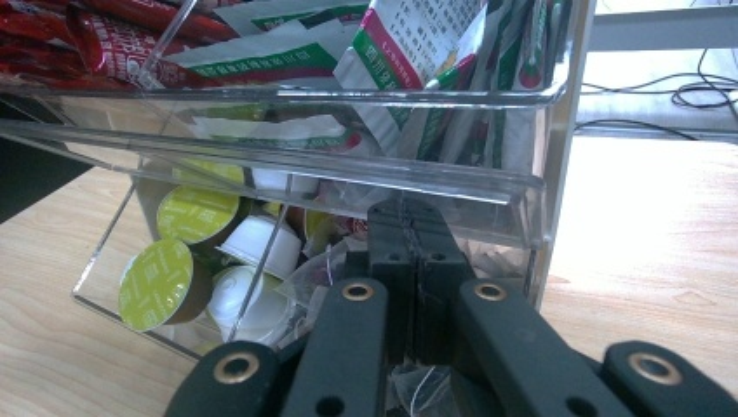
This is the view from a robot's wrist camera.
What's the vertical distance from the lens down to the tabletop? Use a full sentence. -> The camera is 23.5 centimetres above the tabletop.
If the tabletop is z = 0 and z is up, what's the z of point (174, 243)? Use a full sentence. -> Relative to the tabletop, the height of point (174, 243) is 10.3 centimetres.
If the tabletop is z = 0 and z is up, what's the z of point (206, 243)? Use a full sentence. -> Relative to the tabletop, the height of point (206, 243) is 9.7 centimetres.
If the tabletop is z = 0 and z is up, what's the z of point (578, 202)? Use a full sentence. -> Measured up from the tabletop, point (578, 202) is at 0.0 centimetres.
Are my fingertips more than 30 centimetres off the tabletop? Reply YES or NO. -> NO
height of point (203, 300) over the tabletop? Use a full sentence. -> Measured up from the tabletop, point (203, 300) is at 7.7 centimetres.
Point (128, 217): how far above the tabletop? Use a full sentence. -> Relative to the tabletop, the height of point (128, 217) is 9.9 centimetres.
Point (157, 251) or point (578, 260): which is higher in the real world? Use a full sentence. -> The one that's higher is point (157, 251).
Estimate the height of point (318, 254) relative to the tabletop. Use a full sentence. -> Point (318, 254) is 8.1 centimetres above the tabletop.
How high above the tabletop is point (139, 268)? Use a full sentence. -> Point (139, 268) is 9.4 centimetres above the tabletop.
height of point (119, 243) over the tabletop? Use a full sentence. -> Relative to the tabletop, the height of point (119, 243) is 9.0 centimetres.
